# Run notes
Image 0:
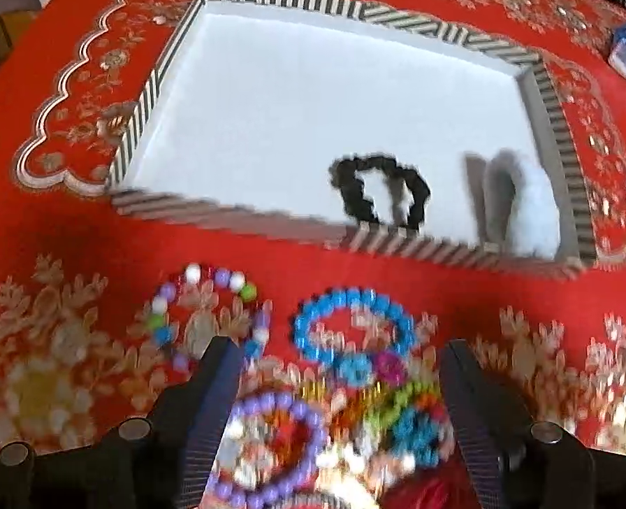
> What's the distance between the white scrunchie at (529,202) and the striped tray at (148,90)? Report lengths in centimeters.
27.0 cm
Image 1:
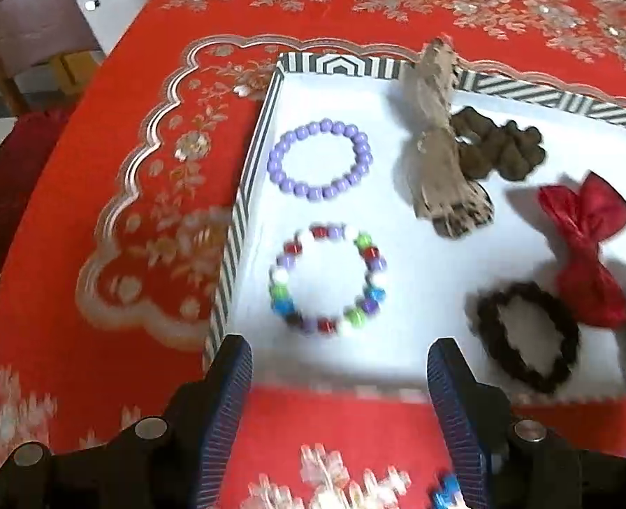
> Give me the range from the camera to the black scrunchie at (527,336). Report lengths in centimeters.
22.6 cm
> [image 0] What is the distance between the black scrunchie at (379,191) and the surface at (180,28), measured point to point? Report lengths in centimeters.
20.4 cm
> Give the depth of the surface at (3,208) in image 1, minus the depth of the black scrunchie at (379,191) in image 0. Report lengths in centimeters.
38.0 cm
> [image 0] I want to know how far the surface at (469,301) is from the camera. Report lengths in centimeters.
27.2 cm
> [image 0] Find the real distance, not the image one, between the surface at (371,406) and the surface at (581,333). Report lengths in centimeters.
17.4 cm
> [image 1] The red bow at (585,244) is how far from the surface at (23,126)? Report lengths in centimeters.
101.6 cm
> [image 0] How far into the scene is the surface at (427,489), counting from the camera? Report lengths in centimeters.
21.1 cm
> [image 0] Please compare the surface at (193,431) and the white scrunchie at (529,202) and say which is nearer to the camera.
the surface at (193,431)
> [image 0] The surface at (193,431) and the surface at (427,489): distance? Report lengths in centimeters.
18.3 cm
